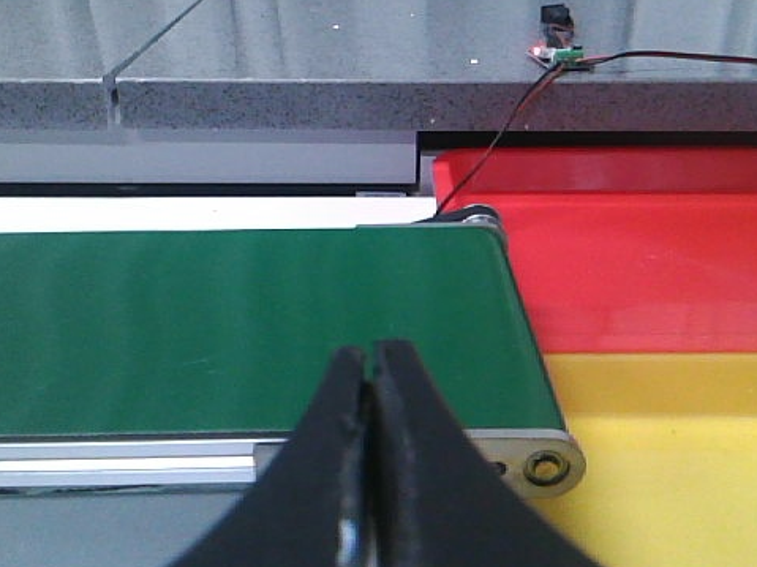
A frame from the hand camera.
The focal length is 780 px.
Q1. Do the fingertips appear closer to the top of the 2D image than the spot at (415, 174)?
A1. no

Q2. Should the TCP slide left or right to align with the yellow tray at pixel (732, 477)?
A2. right

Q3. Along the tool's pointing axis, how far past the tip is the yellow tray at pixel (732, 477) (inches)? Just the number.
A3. 6.9

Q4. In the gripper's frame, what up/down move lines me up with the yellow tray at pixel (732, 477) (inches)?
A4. down: 6.4

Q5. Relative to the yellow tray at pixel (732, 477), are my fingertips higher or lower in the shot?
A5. higher

